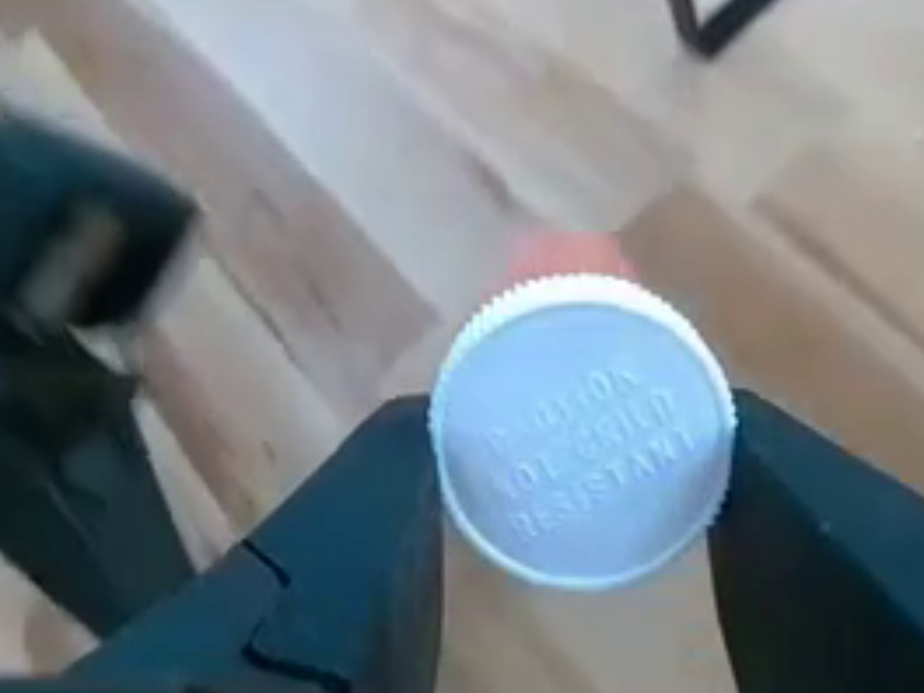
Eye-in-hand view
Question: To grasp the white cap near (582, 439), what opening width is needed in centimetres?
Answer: 2.5

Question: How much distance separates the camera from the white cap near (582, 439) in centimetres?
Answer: 9.2

